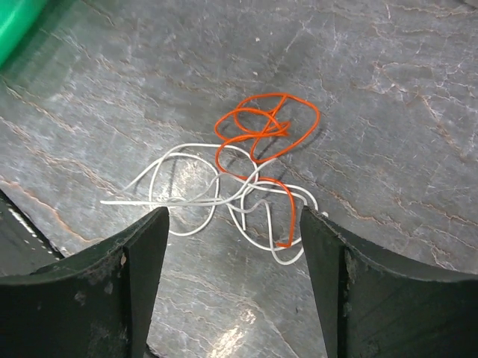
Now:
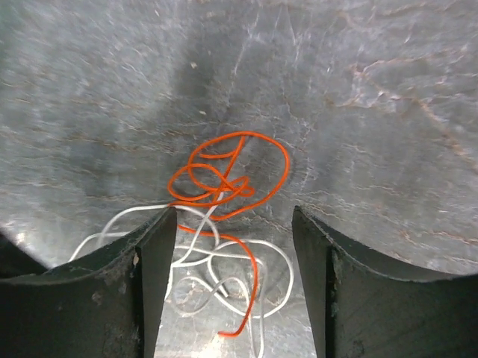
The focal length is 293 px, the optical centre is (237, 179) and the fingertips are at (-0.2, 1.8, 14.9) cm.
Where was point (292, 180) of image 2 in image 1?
[313, 137]
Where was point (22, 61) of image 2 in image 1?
[133, 14]
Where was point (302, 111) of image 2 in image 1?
[331, 86]
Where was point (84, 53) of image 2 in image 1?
[179, 16]
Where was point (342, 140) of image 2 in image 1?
[358, 114]
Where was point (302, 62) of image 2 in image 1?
[338, 52]
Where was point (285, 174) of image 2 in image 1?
[309, 131]
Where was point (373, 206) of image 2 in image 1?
[374, 171]
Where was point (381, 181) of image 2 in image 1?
[384, 152]
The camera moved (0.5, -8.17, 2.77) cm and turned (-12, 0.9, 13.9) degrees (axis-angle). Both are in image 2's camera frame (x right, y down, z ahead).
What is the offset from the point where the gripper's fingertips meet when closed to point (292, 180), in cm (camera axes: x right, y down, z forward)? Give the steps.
In image 1: (313, 137)
Lens distortion: small
Corrected for the turn = (313, 137) rotated by (12, -0.9, -13.9) degrees = (292, 54)
Shift in y = 54 - 180 = -126 px
Pixels from centre = 54 - 179 = -125 px
Depth = (focal length × move down - pixels from centre × move ahead) / shift = (293 × (-8.17) - (-125) × 2.77) / (-126) = (-2393.81 - (-346.25)) / (-126) = -2047.56 / (-126) = 16.3 cm
Right of the camera = (x - centre x) × depth / focal length = (292 - 237) × 16.3 / 293 = 3.1 cm
Down from the camera = (y - centre y) × depth / focal length = (180 - 179) × 16.3 / 293 = 0.1 cm
From the fingertips = (right, down, depth) - fingertips = (3.1, 0.1, 16.3) - (-0.2, 1.8, 14.9) = (3.3, -1.7, 1.4) cm
Is that point where the fingertips would close? no
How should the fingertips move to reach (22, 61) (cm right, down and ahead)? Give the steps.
In image 1: (133, 14)
Lens distortion: small
Corrected for the turn = (133, 14) rotated by (12, -0.9, -13.9) degrees = (61, -42)
Shift in y = -42 - 61 = -103 px
Pixels from centre = -42 - 179 = -221 px
Depth = (focal length × move down - pixels from centre × move ahead) / shift = (293 × (-8.17) - (-221) × 2.77) / (-103) = (-2393.81 - (-612.17)) / (-103) = -1781.64 / (-103) = 17.3 cm
Right of the camera ≈ -12.9 cm
Down from the camera ≈ -7.1 cm
From the fingertips = (right, down, depth) - fingertips = (-12.9, -7.1, 17.3) - (-0.2, 1.8, 14.9) = (-12.7, -8.9, 2.4) cm
Is that point where the fingertips would close? no
